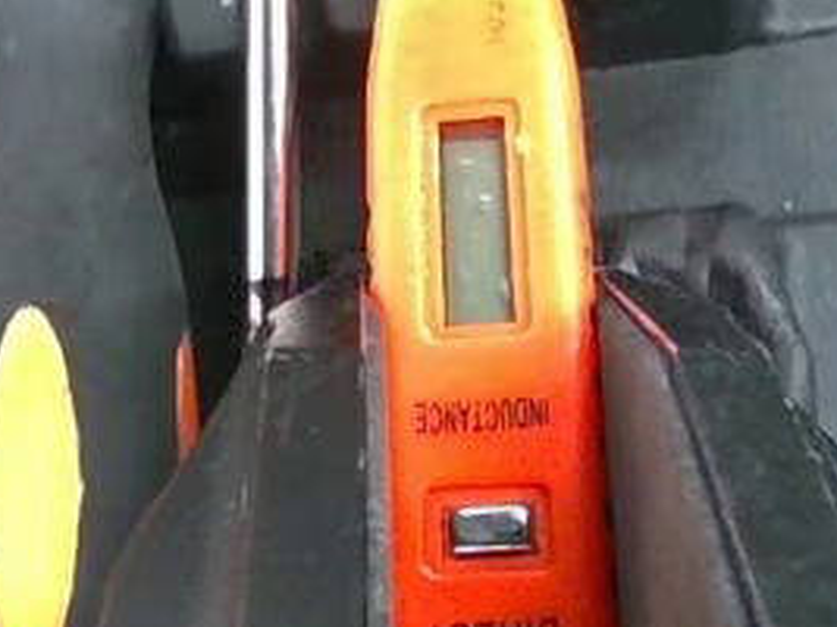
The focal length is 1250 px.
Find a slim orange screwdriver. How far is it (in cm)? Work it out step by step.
Position in the image: (474, 186)
Edge pixels: (371, 198), (587, 188)
Apparent size = √((587 − 371)² + (198 − 188)²) = 216 px
True size ≈ 1.6 cm
Depth = focal length × true size ÷ apparent size = 1250 × 1.6 ÷ 216 = 9.3 cm
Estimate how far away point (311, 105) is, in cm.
11.8
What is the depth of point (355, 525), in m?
0.07
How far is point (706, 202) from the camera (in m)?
0.12
